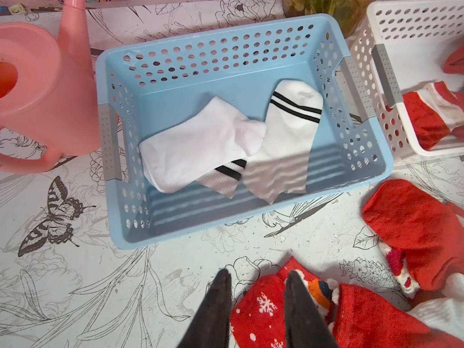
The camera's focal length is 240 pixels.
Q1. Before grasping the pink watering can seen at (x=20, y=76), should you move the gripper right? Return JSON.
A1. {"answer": false}

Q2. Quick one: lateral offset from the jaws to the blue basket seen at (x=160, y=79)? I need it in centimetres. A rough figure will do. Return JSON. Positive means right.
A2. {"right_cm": -14}

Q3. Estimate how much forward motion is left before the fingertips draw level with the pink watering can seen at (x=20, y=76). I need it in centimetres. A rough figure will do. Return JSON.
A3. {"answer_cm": 16}

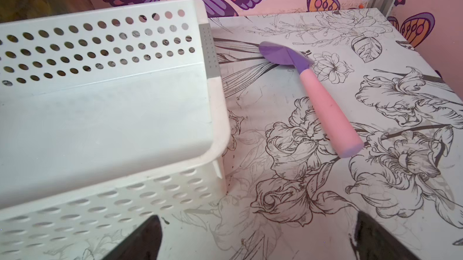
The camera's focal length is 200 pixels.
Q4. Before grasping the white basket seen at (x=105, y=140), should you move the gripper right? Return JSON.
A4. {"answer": false}

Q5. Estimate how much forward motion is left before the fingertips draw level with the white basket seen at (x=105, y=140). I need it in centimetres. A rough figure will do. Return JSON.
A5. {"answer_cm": 11}

